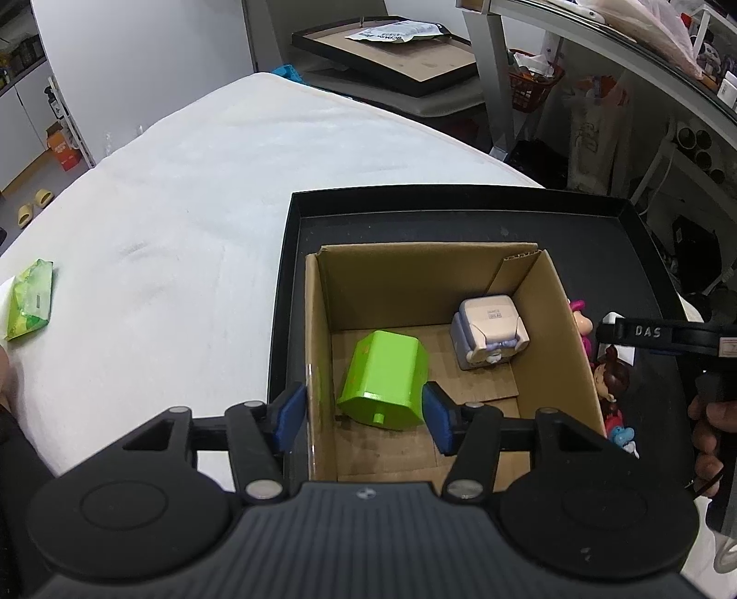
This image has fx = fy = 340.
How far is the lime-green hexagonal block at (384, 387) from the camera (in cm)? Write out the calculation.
Actual span ≈ 6.3 cm
Edges: (376, 427), (396, 333)
Span in the image = √((396 - 376)² + (427 - 333)²) = 96 px
Depth = focal length × actual span / span in the image = 340 × 6.3 / 96 = 22.3 cm
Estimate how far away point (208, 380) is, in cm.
26.5
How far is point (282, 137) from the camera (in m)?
0.453
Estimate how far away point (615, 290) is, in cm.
30.5
